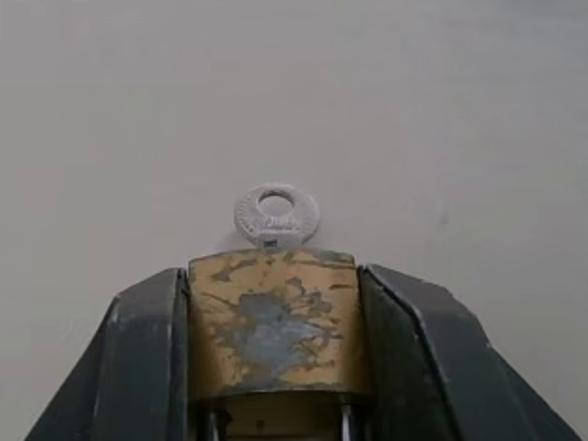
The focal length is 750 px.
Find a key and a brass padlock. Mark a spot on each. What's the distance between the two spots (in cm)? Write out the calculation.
Key: pixel (276, 217), depth ~ 11.6 cm
Brass padlock: pixel (276, 326), depth ~ 9.0 cm
Difference in the image plane ~ 1.5 cm
Depth difference = 11.6 - 9.0 = 2.6 cm
Straight-line distance = sqrt(difference in the image plane**2 + depth difference**2) = sqrt(1.5**2 + 2.6**2) = 3.0 cm
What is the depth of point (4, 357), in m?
0.104
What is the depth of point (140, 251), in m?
0.114
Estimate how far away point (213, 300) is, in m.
0.094
